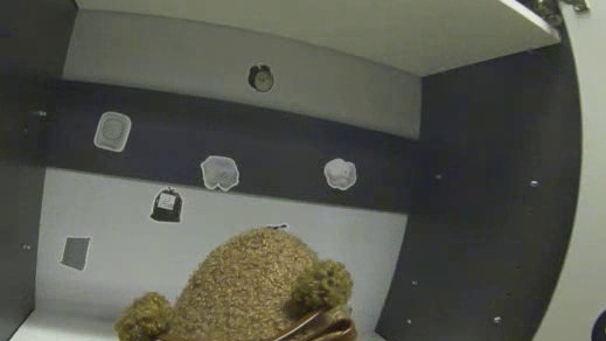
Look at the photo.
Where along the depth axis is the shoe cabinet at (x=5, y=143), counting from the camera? around 9.0 in
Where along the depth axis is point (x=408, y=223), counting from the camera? around 21.7 in
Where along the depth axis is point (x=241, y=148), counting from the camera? around 17.5 in
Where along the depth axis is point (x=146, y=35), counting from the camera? around 15.4 in
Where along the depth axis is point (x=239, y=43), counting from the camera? around 17.2 in
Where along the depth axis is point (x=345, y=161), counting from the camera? around 19.6 in
